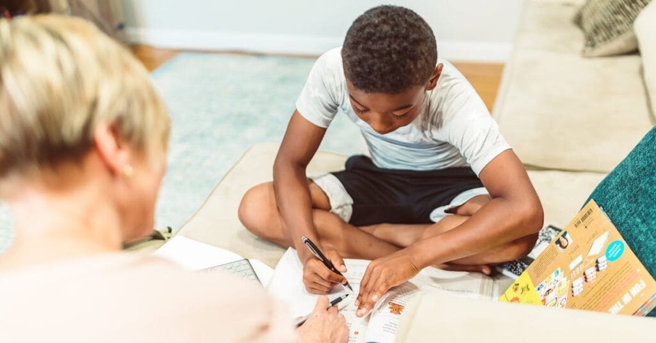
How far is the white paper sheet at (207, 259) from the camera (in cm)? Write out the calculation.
Opposite edges: (163, 245), (271, 278)
Physical size ≈ 24.9 cm
Apparent size = √((271 - 163)² + (278 - 245)²) = 113 px
Focal length ≈ 590 px
Distance = focal length × physical size / apparent size = 590 × 24.9 / 113 = 130.0 cm
